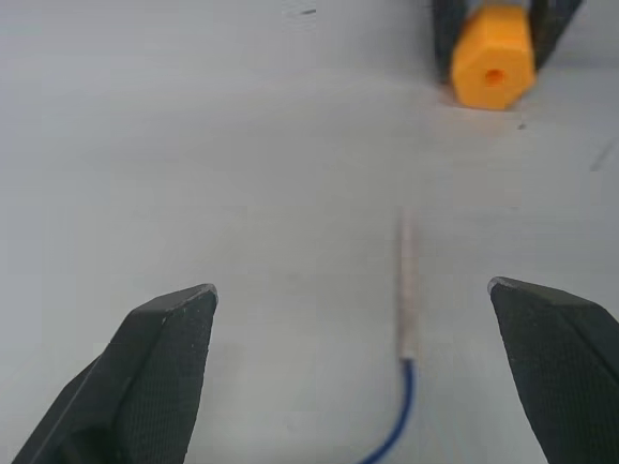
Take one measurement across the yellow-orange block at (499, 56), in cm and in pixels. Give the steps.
Physical size ≈ 3.0 cm
Opposite edges: (453, 56), (533, 56)
Size in pixels = 533 − 453 = 80 px
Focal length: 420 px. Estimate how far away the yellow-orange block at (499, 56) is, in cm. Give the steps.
Depth = focal length × physical size ÷ size in pixels = 420 × 3.0 ÷ 80 = 15.8 cm
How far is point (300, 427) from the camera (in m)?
0.120
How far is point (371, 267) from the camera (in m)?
0.145
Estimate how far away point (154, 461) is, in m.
0.066
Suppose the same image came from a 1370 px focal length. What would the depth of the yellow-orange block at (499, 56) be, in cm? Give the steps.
Depth = focal length × physical size ÷ size in pixels = 1370 × 3.0 ÷ 80 = 51.4 cm
